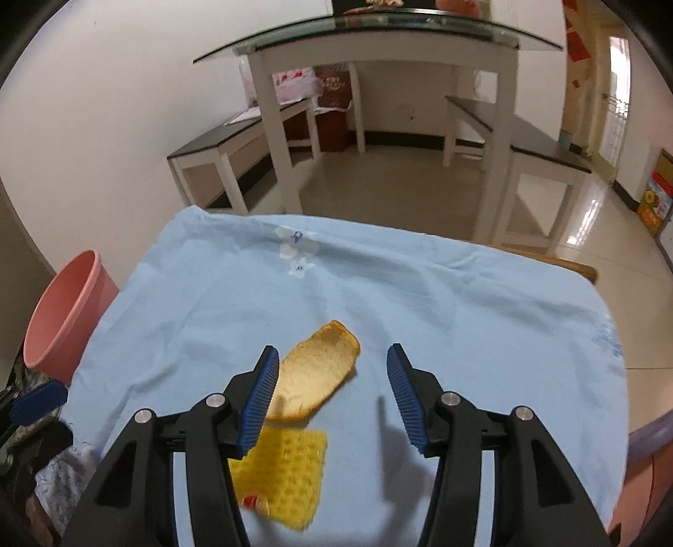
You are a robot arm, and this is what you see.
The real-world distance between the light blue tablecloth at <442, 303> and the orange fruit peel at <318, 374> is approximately 10.1 centimeters.
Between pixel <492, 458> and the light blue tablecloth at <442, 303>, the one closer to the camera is pixel <492, 458>.
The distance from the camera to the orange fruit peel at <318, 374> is 15.0 centimeters.
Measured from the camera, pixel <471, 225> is 100.2 centimeters away.
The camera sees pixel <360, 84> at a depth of 130.7 centimeters.
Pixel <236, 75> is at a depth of 101.4 centimeters.
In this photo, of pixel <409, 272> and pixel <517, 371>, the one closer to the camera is pixel <517, 371>.
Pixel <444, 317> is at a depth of 17.2 centimeters.
